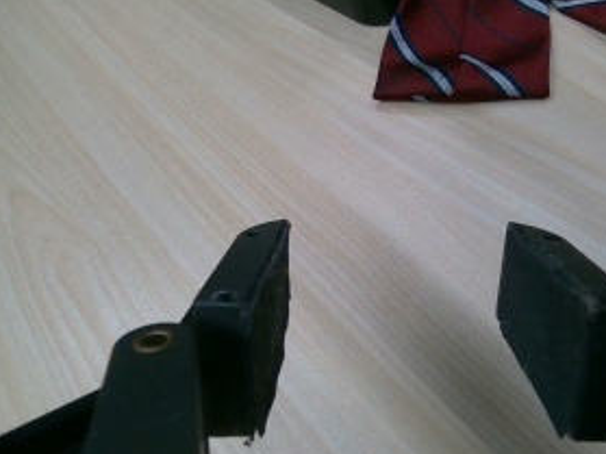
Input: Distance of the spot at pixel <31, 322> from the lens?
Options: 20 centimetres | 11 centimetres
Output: 20 centimetres
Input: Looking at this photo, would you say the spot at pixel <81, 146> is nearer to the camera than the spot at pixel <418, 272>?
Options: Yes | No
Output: No
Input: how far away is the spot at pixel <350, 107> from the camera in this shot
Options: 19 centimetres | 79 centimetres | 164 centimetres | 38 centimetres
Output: 19 centimetres
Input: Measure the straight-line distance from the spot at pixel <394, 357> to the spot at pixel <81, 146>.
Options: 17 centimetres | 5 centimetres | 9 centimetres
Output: 17 centimetres
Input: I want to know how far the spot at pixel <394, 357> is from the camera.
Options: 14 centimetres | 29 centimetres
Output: 14 centimetres
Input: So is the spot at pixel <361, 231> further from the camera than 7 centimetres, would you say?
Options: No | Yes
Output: Yes
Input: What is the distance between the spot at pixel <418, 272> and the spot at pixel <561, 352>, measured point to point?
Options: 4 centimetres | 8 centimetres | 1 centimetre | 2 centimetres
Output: 8 centimetres
